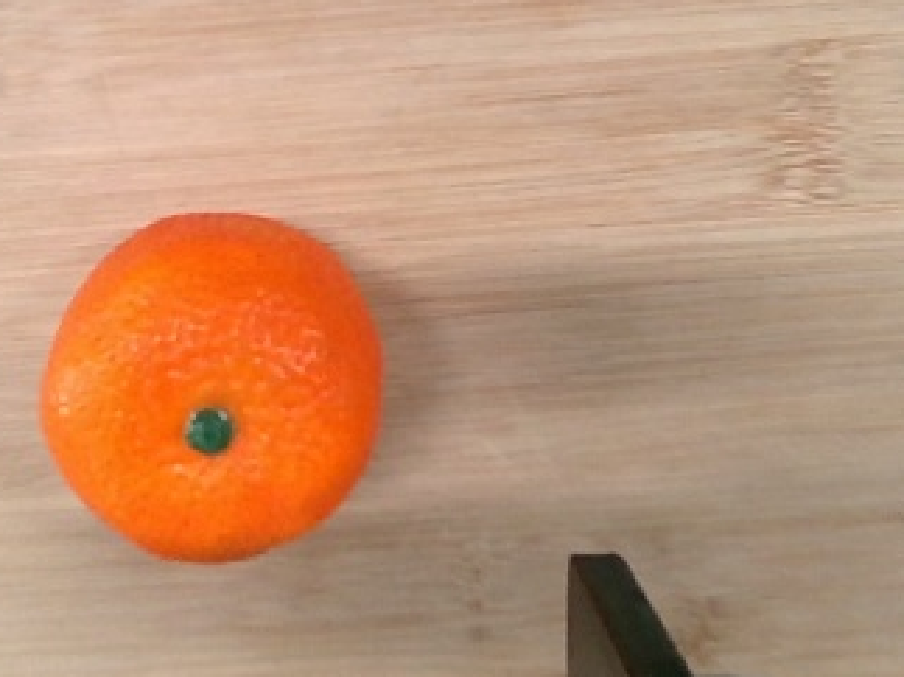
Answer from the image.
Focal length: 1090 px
Imagine arms parked at each side of the frame. Which arm, left or right, would need to stretch more to reach the wooden cutting board at pixel (681, 166)? left
To slide the fruit at pixel (214, 373) away from the centre of the photo, which side of it should I push, left or right? right
